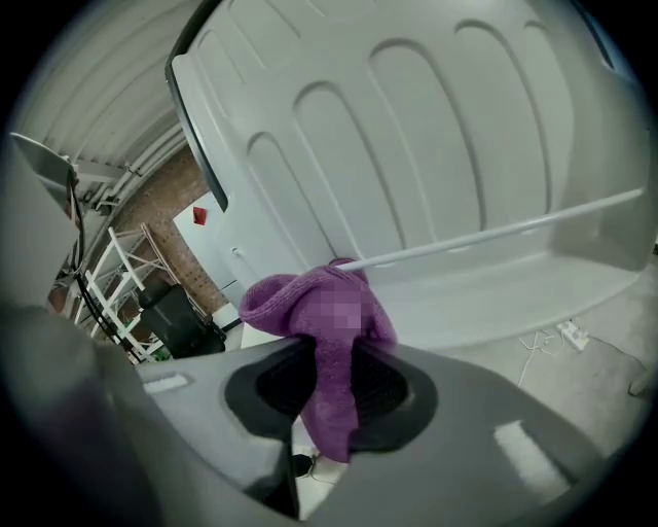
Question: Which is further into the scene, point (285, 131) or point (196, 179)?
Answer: point (196, 179)

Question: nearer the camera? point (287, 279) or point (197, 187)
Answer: point (287, 279)

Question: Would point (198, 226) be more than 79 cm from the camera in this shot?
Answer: yes

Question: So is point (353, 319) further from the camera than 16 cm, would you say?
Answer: no

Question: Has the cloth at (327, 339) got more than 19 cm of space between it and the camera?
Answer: no

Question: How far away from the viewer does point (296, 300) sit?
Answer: 9.6 cm

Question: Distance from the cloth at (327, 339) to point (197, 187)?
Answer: 228.6 cm

